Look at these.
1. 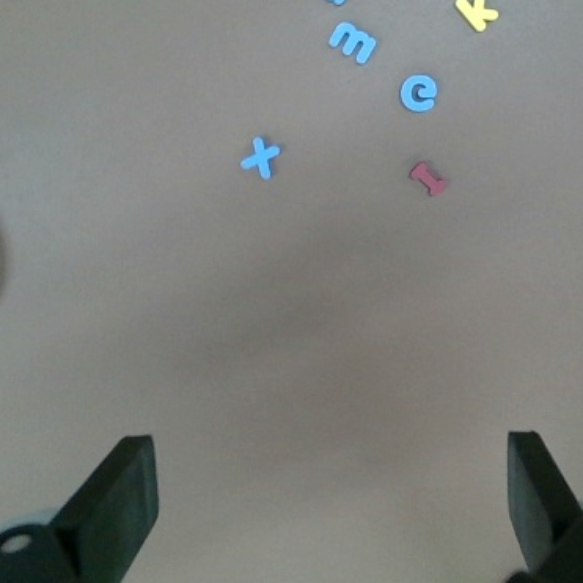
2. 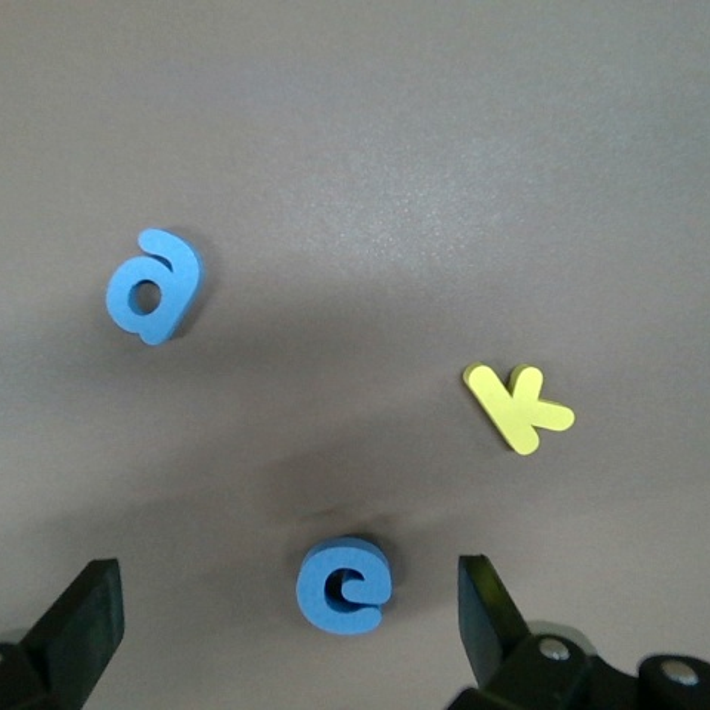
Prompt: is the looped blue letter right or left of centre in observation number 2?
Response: left

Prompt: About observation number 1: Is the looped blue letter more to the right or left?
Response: right

